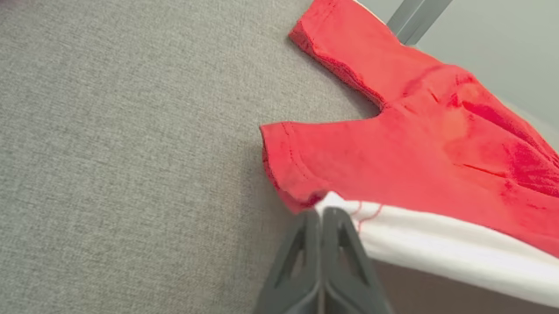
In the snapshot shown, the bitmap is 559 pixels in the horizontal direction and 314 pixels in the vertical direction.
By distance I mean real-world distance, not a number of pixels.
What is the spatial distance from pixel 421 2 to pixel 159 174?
0.68 meters

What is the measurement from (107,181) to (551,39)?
33.91 inches

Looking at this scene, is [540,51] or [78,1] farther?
[540,51]

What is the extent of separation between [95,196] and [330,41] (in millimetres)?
221

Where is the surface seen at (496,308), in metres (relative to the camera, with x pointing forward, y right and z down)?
(0.256, 0.138, 0.096)

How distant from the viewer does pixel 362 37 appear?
368mm

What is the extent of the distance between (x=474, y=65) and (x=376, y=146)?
2.218ft

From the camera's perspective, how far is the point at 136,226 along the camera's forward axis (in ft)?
0.63

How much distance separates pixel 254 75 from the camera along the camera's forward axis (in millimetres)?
289

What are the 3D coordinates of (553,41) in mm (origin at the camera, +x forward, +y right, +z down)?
(787, 514, -218)

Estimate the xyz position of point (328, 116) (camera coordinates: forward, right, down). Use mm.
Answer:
(298, 34, -28)

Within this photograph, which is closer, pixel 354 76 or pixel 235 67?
pixel 235 67

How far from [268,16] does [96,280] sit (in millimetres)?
249

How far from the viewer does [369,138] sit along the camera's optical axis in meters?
0.27

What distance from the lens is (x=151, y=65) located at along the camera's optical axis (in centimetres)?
25.5

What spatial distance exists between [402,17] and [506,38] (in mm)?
206

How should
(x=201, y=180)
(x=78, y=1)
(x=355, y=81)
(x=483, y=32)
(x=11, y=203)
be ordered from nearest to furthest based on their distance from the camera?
(x=11, y=203)
(x=201, y=180)
(x=78, y=1)
(x=355, y=81)
(x=483, y=32)

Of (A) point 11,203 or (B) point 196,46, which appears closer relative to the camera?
(A) point 11,203

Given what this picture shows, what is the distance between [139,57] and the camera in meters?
0.25

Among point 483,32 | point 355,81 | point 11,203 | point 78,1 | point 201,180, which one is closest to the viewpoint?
point 11,203

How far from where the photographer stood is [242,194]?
22.5 cm

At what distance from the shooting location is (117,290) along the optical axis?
173 mm

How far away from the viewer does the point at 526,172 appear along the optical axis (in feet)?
1.09
